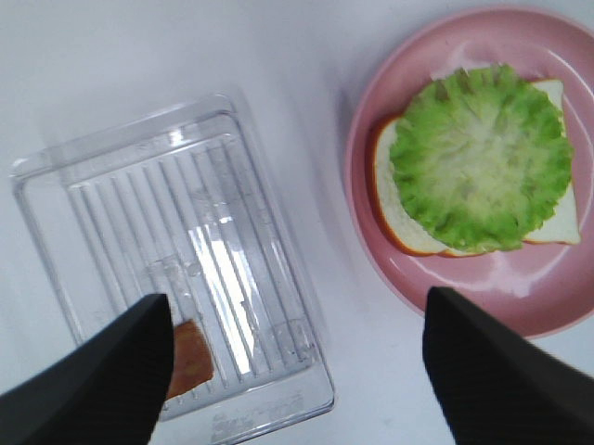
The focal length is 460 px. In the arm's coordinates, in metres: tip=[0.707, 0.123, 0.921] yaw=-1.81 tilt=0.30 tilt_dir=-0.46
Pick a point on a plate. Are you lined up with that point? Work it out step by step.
Plate: pixel (535, 287)
Where the gripper would land: (270, 227)
Offset right in the picture: about 0.185 m
Offset up in the picture: about -0.037 m
Picture right, in the arm's axes = (cos(yaw), sin(yaw)) = (cos(-1.81), sin(-1.81)) = (-0.237, -0.972)
Picture up, in the arm's axes = (-sin(yaw), cos(yaw)) = (0.972, -0.237)
Move = offset right * picture right + offset up * picture up = 0.185 * (-0.237, -0.972) + (-0.037) * (0.972, -0.237) = (-0.080, -0.171) m
New position = tip + move = (0.707, 0.123) + (-0.080, -0.171) = (0.627, -0.048) m
Distance to move = sqrt((-0.080)^2 + (-0.171)^2) = 0.189 m
Lined up (within 0.02 m)? 0.189 >= 0.02, so no
